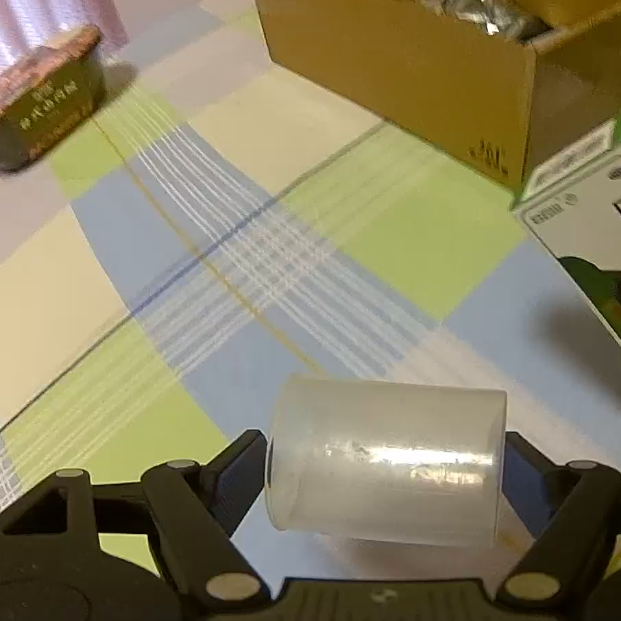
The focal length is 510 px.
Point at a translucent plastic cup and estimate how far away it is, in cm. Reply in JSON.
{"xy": [366, 459], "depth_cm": 14.3}
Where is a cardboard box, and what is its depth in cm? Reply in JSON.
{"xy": [343, 16], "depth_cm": 37.2}
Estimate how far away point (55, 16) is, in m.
1.061
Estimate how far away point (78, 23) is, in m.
1.129
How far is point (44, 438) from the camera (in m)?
0.302
